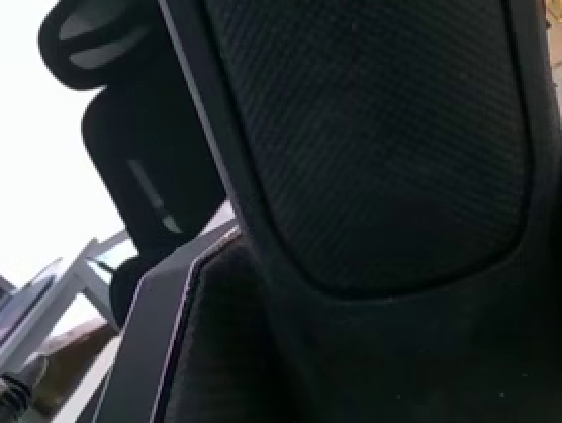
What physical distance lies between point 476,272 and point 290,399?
0.03 metres

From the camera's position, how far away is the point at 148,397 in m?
0.07

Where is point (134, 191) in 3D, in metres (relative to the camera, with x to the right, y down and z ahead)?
(-0.226, -0.034, 1.259)

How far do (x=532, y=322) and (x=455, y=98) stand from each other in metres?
0.02

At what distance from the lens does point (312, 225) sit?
2.64 inches

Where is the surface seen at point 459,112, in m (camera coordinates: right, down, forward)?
(0.014, -0.008, 0.062)

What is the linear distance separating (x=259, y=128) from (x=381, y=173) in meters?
0.01

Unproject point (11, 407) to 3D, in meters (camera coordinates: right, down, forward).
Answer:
(-0.058, 0.042, 0.180)

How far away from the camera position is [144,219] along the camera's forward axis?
1.27m

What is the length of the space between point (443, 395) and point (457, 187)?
0.070ft

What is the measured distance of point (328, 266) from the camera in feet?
0.23

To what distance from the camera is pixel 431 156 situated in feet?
0.21

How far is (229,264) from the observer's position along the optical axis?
0.265 feet

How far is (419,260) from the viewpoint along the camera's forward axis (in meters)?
0.07

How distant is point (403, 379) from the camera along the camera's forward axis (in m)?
0.07

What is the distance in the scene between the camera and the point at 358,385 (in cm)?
7.5

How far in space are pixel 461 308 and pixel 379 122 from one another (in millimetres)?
19
